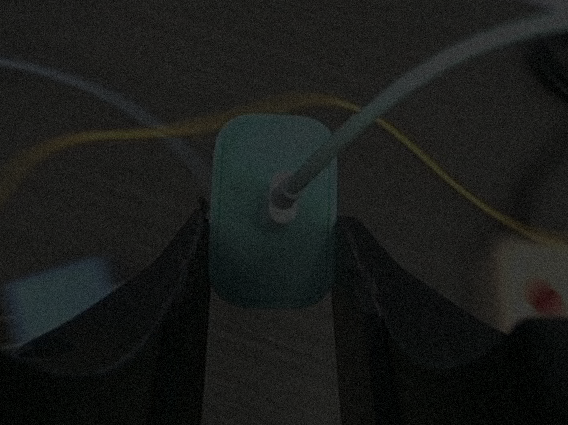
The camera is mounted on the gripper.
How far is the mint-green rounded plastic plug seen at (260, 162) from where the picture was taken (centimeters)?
14.1 cm
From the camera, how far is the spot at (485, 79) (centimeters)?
39.4 cm
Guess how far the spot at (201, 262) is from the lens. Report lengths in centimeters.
12.6 cm
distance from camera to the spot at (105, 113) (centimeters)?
34.8 cm
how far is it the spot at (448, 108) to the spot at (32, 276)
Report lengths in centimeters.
25.3 cm
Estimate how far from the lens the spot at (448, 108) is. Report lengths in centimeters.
38.2 cm
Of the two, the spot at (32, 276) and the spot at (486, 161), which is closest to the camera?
the spot at (32, 276)
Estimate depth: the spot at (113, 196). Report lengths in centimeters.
33.1 cm
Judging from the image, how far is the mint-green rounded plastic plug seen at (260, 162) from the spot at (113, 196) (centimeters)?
20.8 cm
